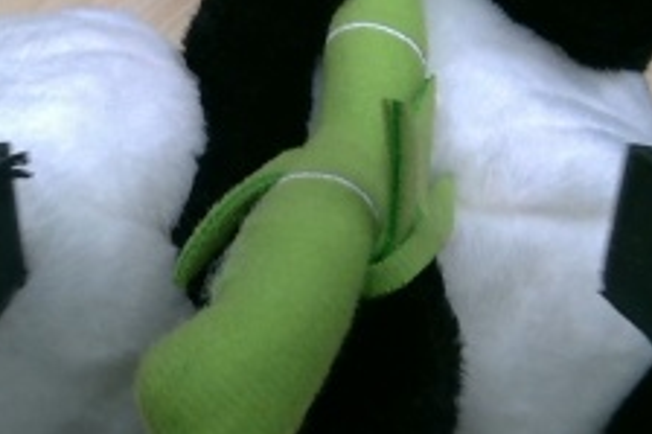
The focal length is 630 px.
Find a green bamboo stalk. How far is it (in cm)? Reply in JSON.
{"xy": [327, 225], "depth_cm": 8.2}
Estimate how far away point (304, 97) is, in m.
0.129
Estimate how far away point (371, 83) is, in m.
0.105
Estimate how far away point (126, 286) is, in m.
0.102
